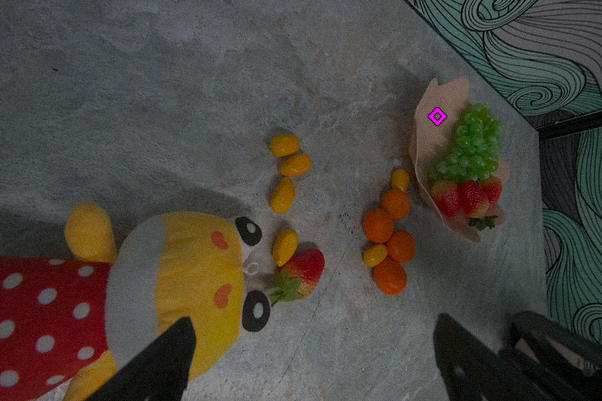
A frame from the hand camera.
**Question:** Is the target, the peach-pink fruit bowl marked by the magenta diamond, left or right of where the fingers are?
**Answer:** Looks like right.

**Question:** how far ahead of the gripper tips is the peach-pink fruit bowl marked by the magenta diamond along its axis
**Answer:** Looks like 383mm.

